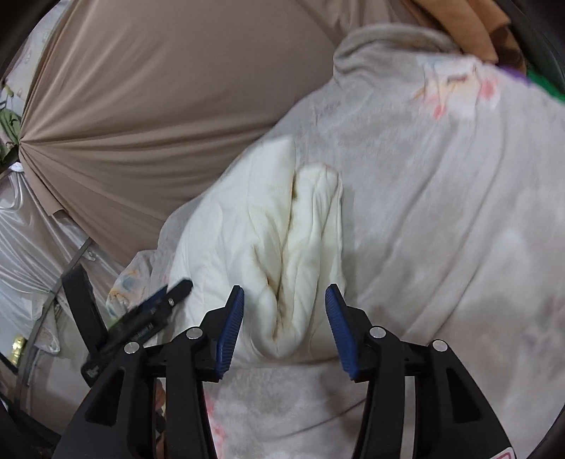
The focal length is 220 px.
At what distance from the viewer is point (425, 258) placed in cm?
16.1

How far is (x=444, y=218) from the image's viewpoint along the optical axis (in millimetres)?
165

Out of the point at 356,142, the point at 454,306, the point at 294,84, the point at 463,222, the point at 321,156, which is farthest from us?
the point at 294,84

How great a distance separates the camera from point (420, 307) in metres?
0.141

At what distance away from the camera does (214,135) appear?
0.672m

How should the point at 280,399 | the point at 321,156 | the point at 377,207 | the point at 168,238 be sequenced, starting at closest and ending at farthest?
the point at 280,399
the point at 377,207
the point at 321,156
the point at 168,238

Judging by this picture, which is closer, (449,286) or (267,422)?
(449,286)

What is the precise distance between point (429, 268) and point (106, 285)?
1.245 meters

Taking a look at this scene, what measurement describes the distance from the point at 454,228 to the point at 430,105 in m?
0.251

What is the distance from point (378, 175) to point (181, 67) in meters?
0.644

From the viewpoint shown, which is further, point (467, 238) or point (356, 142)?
point (356, 142)

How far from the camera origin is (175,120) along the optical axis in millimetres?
592

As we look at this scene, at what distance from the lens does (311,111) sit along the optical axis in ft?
1.764

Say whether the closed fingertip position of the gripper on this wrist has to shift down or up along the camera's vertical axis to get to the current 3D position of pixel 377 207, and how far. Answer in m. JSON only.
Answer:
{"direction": "up", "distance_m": 0.071}

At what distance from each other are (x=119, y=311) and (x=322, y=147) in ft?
3.439

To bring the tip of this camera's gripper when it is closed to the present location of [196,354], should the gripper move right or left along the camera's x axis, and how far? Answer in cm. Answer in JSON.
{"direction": "left", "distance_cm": 3.3}

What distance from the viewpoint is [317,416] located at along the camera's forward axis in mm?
137

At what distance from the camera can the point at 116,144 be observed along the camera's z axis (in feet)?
1.927

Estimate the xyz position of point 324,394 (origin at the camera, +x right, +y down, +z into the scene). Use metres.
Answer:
(0.035, 0.135, 0.149)

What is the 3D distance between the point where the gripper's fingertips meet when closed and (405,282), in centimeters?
11.0

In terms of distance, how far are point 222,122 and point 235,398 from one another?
0.736 meters

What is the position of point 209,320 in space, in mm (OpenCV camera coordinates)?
(-32, 37, 87)

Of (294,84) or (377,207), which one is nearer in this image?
(377,207)

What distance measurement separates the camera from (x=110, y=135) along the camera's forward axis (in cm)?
55.9

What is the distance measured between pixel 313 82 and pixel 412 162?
53.4 cm

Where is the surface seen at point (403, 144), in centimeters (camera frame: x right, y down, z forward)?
(17.4, -13.4, 26.4)

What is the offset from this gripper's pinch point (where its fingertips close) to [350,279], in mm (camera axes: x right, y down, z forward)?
(66, 7, 81)
